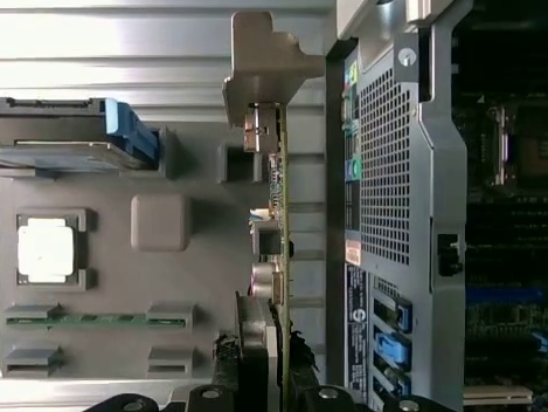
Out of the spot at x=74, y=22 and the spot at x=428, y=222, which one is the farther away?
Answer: The spot at x=74, y=22.
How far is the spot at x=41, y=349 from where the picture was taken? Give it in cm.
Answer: ~35.2 centimetres.
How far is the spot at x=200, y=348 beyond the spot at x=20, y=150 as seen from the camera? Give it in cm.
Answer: ~14.7 centimetres.
